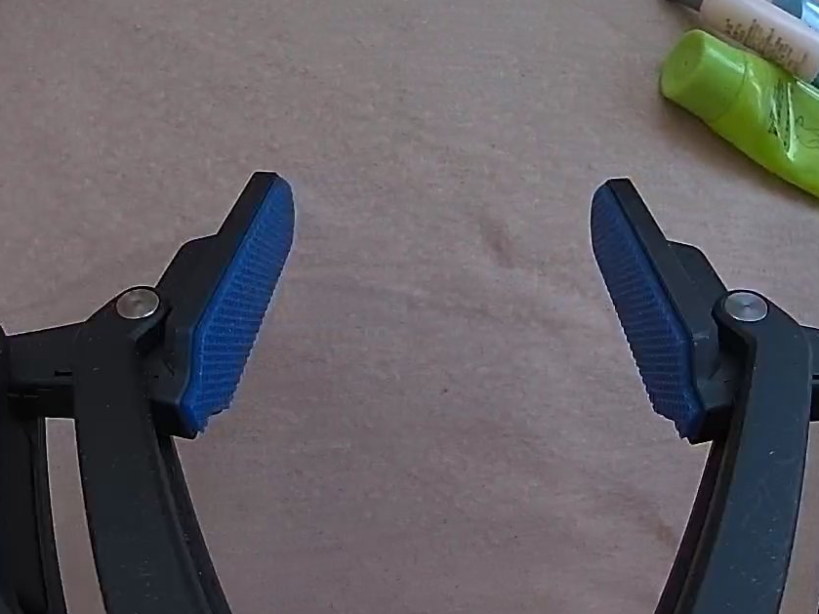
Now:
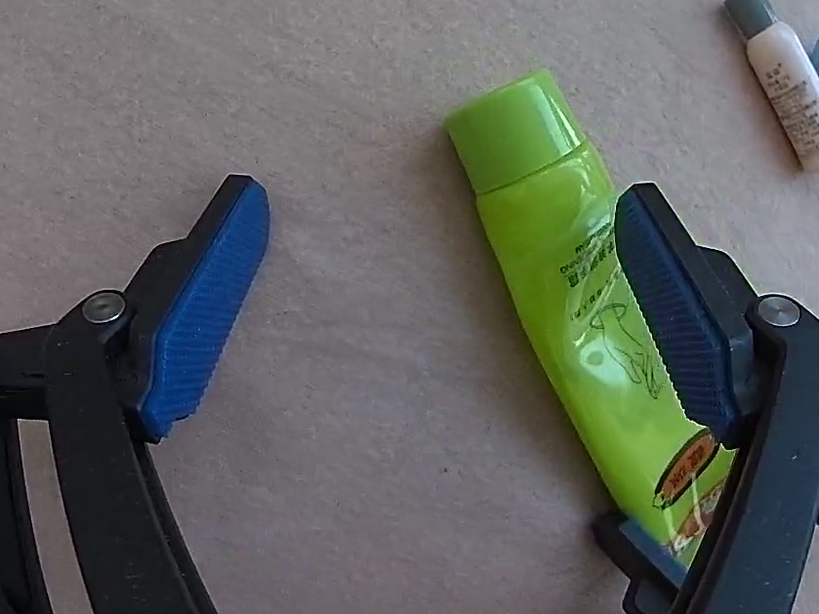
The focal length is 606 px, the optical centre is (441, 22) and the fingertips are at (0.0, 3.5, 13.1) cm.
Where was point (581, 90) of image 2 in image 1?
[537, 68]
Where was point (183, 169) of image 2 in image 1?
[211, 146]
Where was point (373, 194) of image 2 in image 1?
[366, 158]
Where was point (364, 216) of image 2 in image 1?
[360, 175]
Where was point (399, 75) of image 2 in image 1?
[381, 64]
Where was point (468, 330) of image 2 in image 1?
[456, 266]
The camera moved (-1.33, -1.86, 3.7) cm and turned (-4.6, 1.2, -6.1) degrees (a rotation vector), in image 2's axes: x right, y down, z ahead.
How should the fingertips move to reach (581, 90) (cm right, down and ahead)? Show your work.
Match in image 1: (537, 68)
Lens distortion: small
Without the rotation = (537, 68) rotated by (4.6, -1.2, 6.1) degrees = (521, 28)
Disparity in y = 28 - 90 = -62 px
Pixels from centre = 28 - 22 = 6 px
Depth = (focal length · move down - pixels from centre · move ahead) / disparity = (606 · (-1.86) - 6 · 3.7) / (-62) = (-1127.16 - 22.2) / (-62) = -1149.36 / (-62) = 18.5 cm
Right of the camera = (x - centre x) · depth / focal length = (581 - 441) · 18.5 / 606 = 4.3 cm
Down from the camera = (y - centre y) · depth / focal length = (90 - 22) · 18.5 / 606 = 2.1 cm
Offset = (right, down, depth) - fingertips = (4.3, 2.1, 18.5) - (0.0, 3.5, 13.1) = (4.3, -1.4, 5.4) cm
Is that point where the fingertips would close? no
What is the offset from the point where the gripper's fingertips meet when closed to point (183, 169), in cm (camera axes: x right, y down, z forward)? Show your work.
Match in image 1: (211, 146)
Lens distortion: noticeable, but triangulation still works here
Without the rotation = (211, 146) rotated by (4.6, -1.2, 6.1) degrees = (190, 71)
Disparity in y = 71 - 169 = -98 px
Pixels from centre = 71 - 22 = 49 px
Depth = (focal length · move down - pixels from centre · move ahead) / disparity = (606 · (-1.86) - 49 · 3.7) / (-98) = (-1127.16 - 181.3) / (-98) = -1308.46 / (-98) = 13.4 cm
Right of the camera ≈ -6.2 cm
Down from the camera ≈ 3.5 cm
Offset = (right, down, depth) - fingertips = (-6.2, 3.5, 13.4) - (0.0, 3.5, 13.1) = (-6.2, 0.0, 0.3) cm
Is that point where the fingertips would close? no
